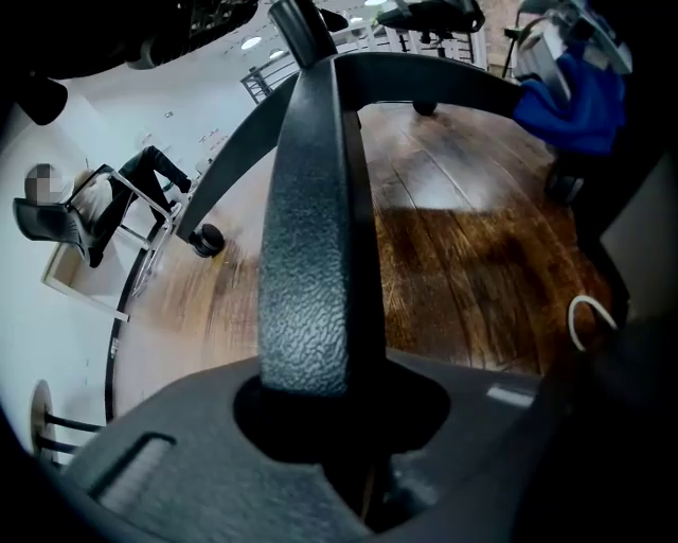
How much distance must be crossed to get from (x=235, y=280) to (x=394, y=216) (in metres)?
0.246

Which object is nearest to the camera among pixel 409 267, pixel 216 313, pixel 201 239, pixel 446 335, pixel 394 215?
pixel 446 335

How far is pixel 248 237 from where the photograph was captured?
0.882 ft

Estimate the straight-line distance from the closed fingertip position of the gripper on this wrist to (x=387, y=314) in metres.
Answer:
0.045

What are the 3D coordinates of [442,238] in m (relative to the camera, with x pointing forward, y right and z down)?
(0.145, 0.108, -0.030)

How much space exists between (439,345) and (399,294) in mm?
54

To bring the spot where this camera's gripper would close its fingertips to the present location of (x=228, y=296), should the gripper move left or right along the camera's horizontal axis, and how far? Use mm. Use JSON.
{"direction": "left", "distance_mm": 175}

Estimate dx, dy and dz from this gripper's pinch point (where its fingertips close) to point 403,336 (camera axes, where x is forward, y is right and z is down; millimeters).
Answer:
(11, 47, 5)

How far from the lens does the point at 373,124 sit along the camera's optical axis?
1.086 feet

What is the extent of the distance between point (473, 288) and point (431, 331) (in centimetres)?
5.4

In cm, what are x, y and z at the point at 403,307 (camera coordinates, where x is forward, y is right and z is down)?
(13.1, 5.8, 3.5)

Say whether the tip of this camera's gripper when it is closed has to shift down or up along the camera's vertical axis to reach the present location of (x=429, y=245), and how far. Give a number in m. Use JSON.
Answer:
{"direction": "up", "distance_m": 0.075}

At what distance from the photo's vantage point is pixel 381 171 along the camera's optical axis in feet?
0.738

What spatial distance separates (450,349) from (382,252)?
10.8 cm

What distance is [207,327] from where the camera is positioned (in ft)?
0.677

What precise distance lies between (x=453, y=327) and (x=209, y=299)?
342mm

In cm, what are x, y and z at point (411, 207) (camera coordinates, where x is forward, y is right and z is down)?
(17.4, 9.0, -7.2)

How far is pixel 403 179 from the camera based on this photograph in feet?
0.658

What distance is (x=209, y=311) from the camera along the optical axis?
0.220 meters

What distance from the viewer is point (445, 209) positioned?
15.7 centimetres

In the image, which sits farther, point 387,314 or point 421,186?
point 421,186

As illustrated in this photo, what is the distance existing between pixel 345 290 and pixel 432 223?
0.493 ft

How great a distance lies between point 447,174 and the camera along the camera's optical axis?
178mm

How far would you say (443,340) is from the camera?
0.107 m

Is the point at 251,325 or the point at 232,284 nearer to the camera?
the point at 251,325

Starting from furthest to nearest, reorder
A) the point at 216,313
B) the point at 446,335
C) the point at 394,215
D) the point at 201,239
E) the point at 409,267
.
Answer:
the point at 201,239
the point at 216,313
the point at 394,215
the point at 409,267
the point at 446,335

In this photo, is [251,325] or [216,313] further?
[216,313]
